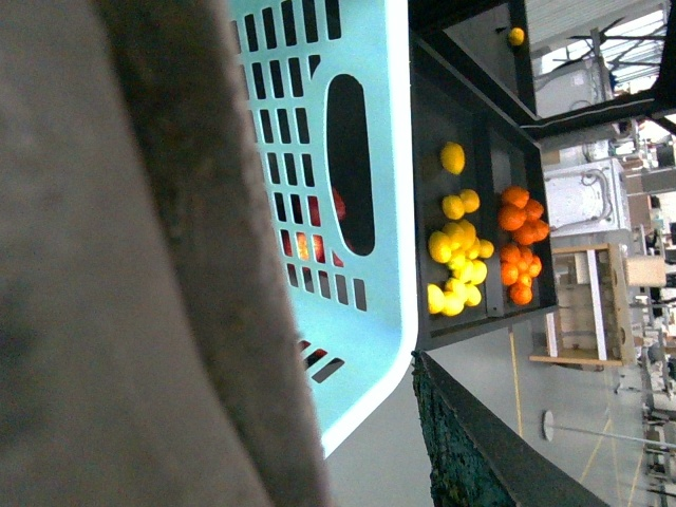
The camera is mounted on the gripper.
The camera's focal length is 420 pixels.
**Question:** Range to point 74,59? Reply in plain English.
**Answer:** The z-distance from the camera to point 74,59 is 6.5 cm.

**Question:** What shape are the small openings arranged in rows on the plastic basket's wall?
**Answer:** Roughly rectangular

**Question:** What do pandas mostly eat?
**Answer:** Pandas mostly eat bamboo.

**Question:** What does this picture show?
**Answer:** It shows a close, tilted view of a pale turquoise plastic basket beside a blurred grey-brown mass, with yellow and orange fruit in dark bins beyond.

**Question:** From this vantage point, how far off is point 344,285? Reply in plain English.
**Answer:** Point 344,285 is at a depth of 27.7 cm.

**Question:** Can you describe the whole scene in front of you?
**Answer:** A blurred grey-brown mass fills the left side, next to a pale turquoise plastic basket with rows of slots in its wall. Beyond it, a dark display bin holds yellow and orange fruit above a grey floor. Other furniture and a cluttered area are visible in the background on the right.

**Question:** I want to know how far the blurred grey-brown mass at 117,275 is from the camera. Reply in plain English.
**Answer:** Looking through the camera, the blurred grey-brown mass at 117,275 is about 6.3 cm away.

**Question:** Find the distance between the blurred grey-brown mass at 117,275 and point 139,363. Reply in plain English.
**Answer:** The distance separating the blurred grey-brown mass at 117,275 and point 139,363 is roughly 1.4 cm.

